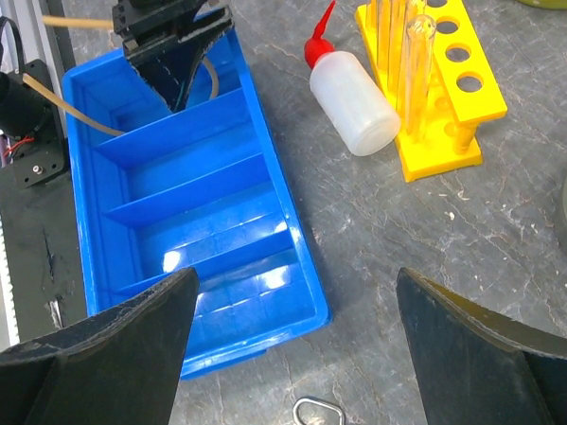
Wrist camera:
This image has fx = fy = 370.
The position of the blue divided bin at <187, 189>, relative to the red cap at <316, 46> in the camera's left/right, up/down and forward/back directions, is 5 inches left, 6 inches down and 1 inch back.
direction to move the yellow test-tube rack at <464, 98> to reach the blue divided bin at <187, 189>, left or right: left
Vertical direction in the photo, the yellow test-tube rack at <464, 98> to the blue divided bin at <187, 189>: down.
